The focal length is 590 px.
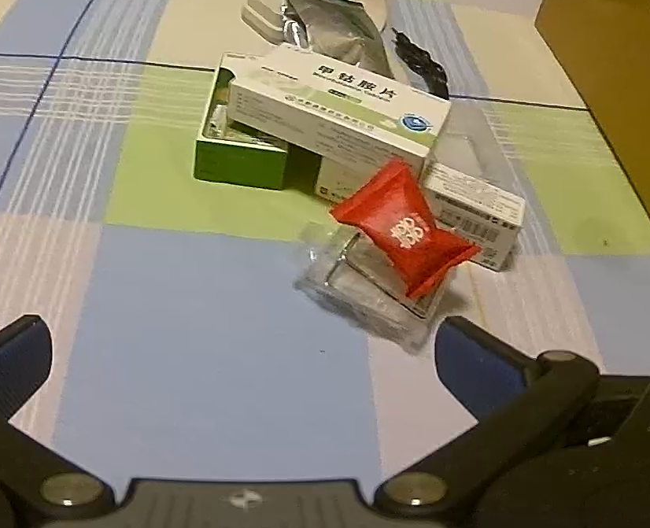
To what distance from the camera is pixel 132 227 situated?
1.068 ft

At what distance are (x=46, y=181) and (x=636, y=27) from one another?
0.467 metres

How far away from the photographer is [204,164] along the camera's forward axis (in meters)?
0.351

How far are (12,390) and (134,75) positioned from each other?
36.1cm

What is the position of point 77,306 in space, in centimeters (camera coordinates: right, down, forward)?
(-12.6, 2.4, 28.4)

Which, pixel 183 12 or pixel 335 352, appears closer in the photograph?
pixel 335 352

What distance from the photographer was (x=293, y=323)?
0.306 meters

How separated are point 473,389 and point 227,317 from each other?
0.195 m

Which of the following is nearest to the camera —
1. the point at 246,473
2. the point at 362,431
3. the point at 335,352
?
the point at 246,473

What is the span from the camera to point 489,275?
353mm

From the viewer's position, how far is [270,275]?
32.4 centimetres

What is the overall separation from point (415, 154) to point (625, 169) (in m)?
0.251

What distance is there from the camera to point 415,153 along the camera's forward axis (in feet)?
1.019

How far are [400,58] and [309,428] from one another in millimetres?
350

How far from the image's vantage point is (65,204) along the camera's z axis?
12.81 inches

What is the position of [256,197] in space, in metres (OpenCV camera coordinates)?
(-0.042, -0.041, 0.359)

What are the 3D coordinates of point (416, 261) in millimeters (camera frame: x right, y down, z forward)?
(46, -1, 291)

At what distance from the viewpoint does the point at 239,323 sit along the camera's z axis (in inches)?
11.82

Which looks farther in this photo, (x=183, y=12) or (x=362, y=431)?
(x=183, y=12)

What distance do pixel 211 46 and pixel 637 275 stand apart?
38.0 centimetres

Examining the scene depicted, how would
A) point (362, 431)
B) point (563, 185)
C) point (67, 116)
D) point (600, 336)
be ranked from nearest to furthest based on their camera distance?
1. point (362, 431)
2. point (600, 336)
3. point (67, 116)
4. point (563, 185)

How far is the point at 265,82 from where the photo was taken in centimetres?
33.2

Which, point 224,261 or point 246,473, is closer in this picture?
point 246,473
